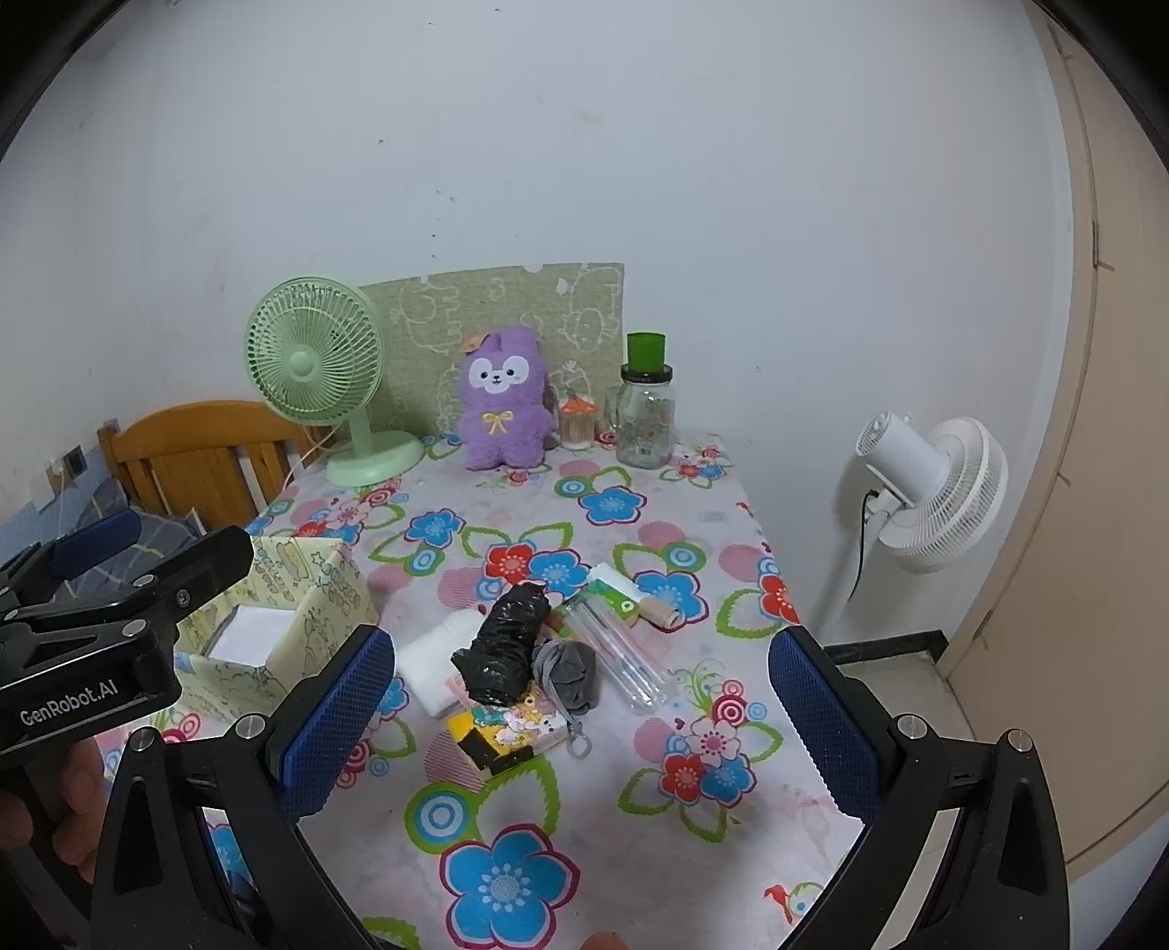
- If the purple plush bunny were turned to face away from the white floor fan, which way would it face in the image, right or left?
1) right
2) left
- 2
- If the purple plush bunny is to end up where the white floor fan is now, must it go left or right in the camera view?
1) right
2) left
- 1
